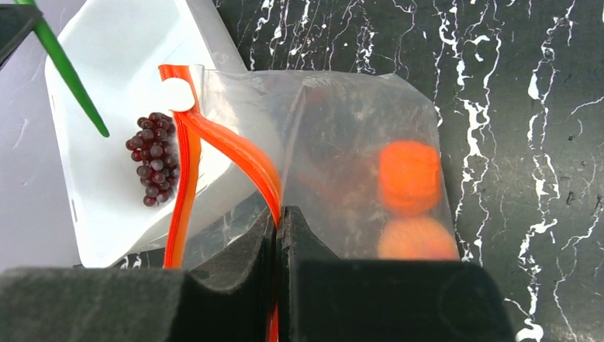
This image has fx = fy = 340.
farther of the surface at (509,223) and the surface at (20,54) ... The surface at (20,54).
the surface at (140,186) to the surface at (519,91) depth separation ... 0.239 meters.
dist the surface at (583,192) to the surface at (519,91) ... 0.114 meters.
